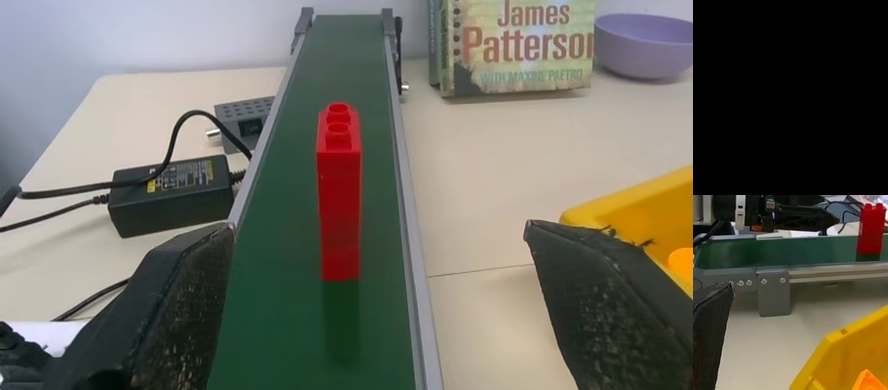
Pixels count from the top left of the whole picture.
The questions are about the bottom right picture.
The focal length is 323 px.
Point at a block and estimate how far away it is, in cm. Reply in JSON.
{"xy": [870, 230], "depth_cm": 42.7}
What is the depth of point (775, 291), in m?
0.409
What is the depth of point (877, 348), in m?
0.336
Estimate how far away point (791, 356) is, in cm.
36.9
